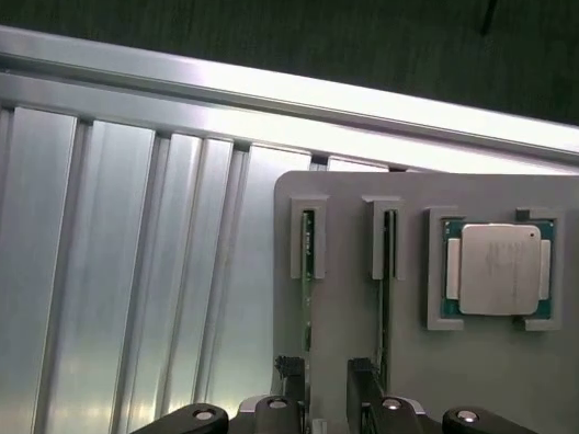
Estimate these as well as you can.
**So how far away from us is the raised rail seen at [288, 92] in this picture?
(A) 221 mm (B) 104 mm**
A

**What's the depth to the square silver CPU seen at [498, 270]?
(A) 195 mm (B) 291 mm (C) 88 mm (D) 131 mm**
A

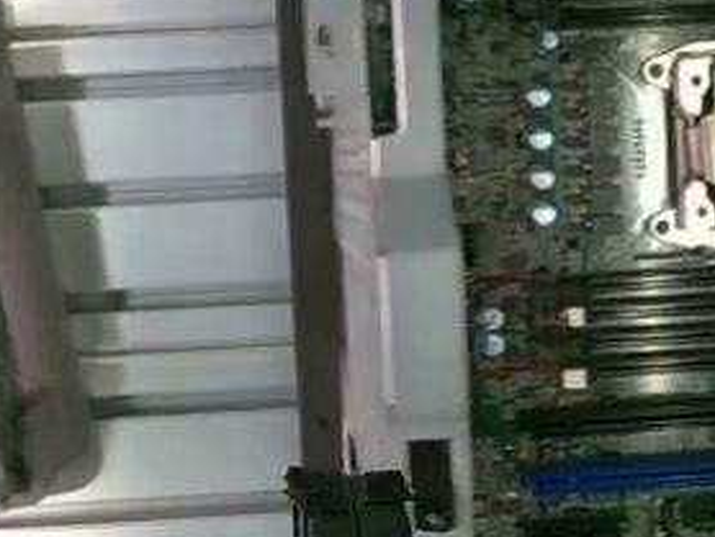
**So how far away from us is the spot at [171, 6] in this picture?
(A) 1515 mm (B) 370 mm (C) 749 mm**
B

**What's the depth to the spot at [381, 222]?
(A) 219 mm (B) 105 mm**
A

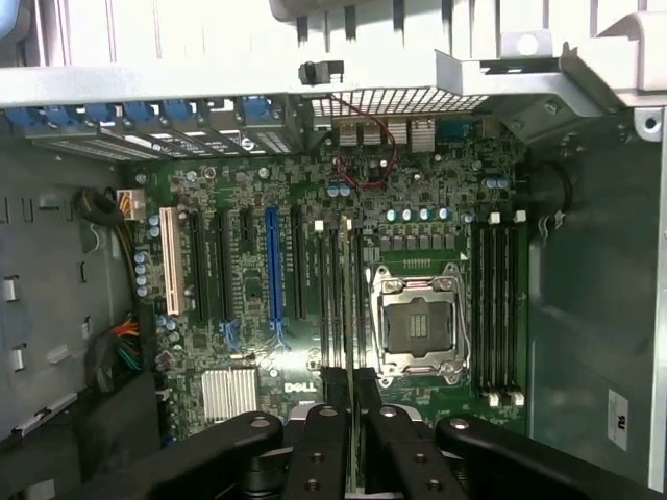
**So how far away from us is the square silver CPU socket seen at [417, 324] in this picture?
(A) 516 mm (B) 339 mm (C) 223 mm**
B

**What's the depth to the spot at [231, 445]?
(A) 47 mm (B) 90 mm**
B

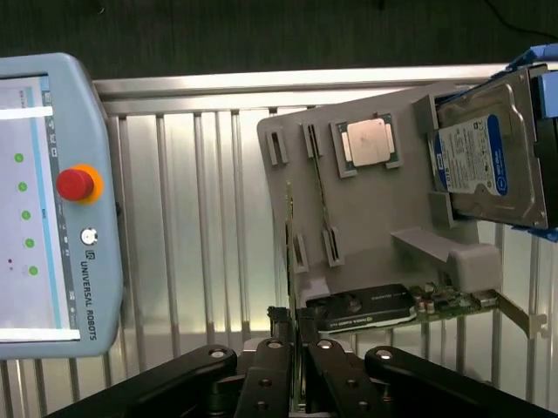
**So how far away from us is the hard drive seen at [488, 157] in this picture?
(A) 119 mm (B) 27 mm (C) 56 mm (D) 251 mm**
D

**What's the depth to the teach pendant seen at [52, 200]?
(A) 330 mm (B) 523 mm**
A

